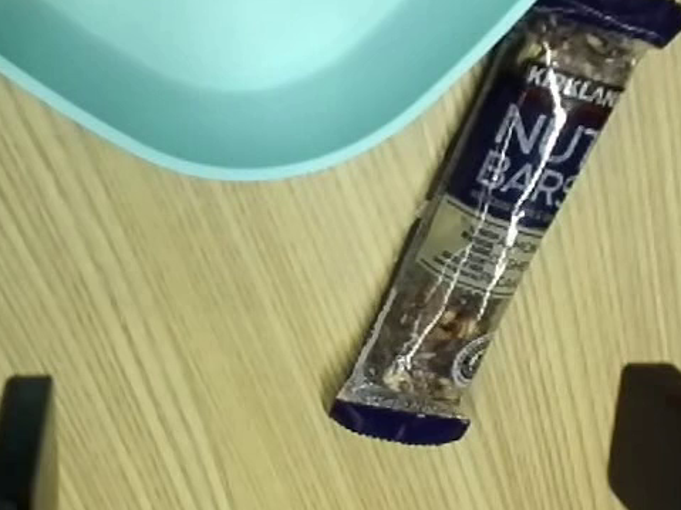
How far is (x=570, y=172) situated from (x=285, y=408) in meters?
0.119

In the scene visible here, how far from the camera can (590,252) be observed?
1.175 feet

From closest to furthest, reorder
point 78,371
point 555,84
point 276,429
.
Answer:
point 555,84
point 78,371
point 276,429

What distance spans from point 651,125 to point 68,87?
180 millimetres

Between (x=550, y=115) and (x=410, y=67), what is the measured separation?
0.146 feet

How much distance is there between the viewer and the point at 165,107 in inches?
11.21

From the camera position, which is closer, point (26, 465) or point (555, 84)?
point (26, 465)

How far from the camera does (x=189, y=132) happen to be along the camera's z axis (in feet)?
0.928

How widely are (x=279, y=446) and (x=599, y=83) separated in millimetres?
156

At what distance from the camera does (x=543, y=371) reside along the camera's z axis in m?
0.376

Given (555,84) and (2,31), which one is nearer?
(2,31)

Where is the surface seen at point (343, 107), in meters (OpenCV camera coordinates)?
(0.000, -0.041, 0.294)

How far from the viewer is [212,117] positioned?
291 millimetres

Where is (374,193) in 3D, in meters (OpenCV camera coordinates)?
(0.009, -0.019, 0.328)

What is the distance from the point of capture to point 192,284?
326 millimetres

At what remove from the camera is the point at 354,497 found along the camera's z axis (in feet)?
1.258

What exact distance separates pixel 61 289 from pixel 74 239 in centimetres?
1.8

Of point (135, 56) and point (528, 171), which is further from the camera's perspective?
point (528, 171)

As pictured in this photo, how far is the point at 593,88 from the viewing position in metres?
0.308

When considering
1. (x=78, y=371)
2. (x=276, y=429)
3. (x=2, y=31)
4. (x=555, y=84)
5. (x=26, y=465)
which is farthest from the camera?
(x=276, y=429)

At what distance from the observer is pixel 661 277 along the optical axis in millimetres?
370

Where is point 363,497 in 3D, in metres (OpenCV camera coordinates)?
(0.008, 0.089, 0.384)

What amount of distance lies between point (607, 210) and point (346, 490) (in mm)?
131
